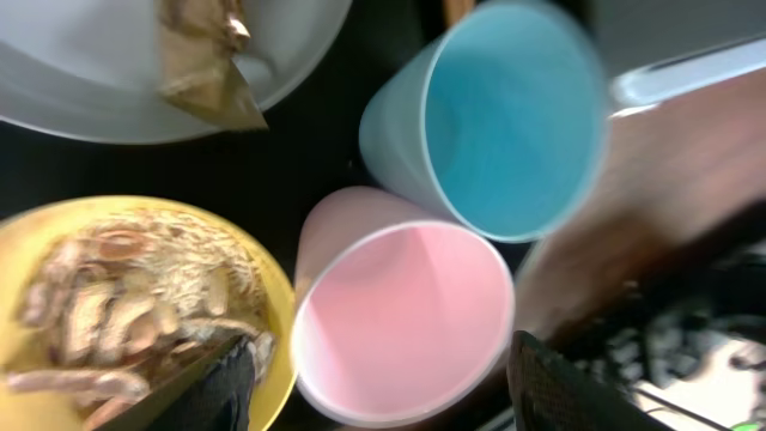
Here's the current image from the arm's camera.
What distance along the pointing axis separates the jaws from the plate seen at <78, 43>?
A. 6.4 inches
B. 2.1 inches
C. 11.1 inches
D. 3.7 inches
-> D
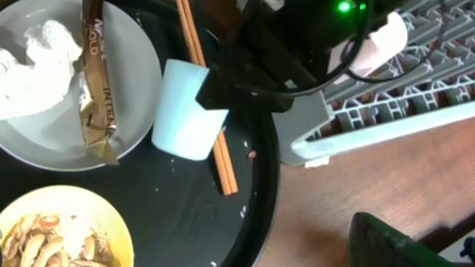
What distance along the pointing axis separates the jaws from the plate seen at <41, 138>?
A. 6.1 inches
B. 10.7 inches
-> B
